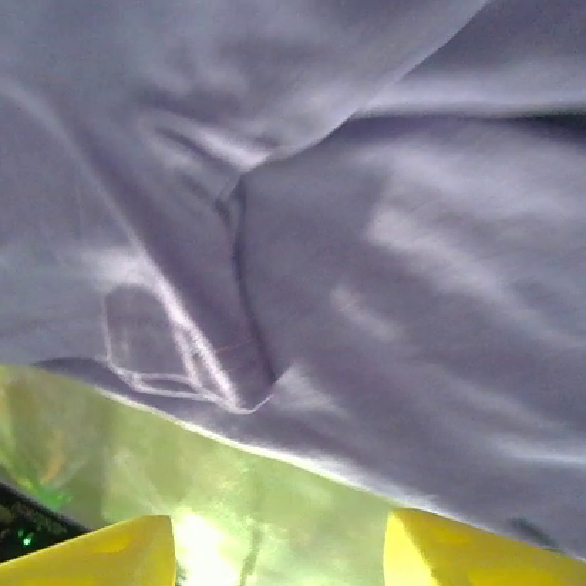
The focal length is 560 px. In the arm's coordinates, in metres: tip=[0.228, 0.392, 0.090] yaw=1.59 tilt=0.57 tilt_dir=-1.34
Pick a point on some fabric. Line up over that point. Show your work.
Fabric: at (381, 231)
Spot straight below the gripper: (429, 326)
Gap right in the image ≈ -0.016 m
Gap up in the image ≈ 0.024 m
Image right, in the arm's axes = (cos(yaw), sin(yaw)) = (cos(1.59), sin(1.59)) = (-0.019, 1.000)
Image up, in the arm's axes = (-sin(yaw), cos(yaw)) = (-1.000, -0.019)
Move = gap right × image right + gap up × image up = -0.016 × (-0.019, 1.000) + 0.024 × (-1.000, -0.019) = (-0.024, -0.016) m
Goal = tip + move = (0.228, 0.392) + (-0.024, -0.016) = (0.204, 0.376) m
Distance to move = √((-0.024)² + (-0.016)²) = 0.029 m
Lined up already (within 0.02 m)? 0.029 ≥ 0.02, so no
